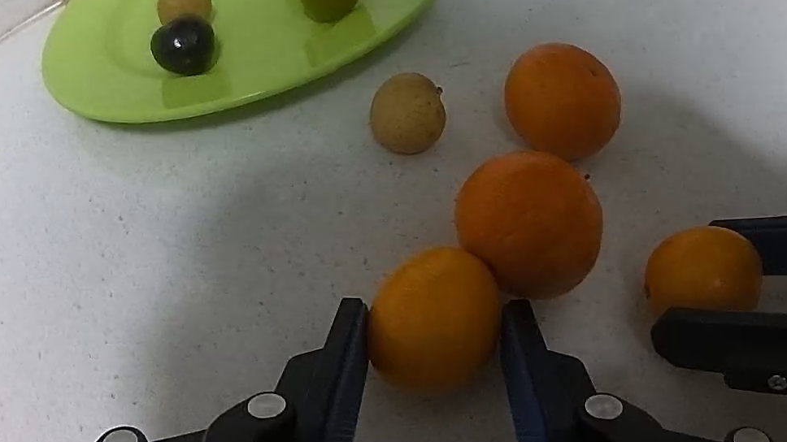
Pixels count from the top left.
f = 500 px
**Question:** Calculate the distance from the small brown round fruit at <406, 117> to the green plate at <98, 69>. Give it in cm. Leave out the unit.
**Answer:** 15.2

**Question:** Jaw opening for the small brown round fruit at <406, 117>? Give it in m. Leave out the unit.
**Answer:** 0.025

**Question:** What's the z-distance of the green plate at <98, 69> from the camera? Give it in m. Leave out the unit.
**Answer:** 0.188

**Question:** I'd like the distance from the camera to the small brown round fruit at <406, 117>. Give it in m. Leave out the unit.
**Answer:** 0.158

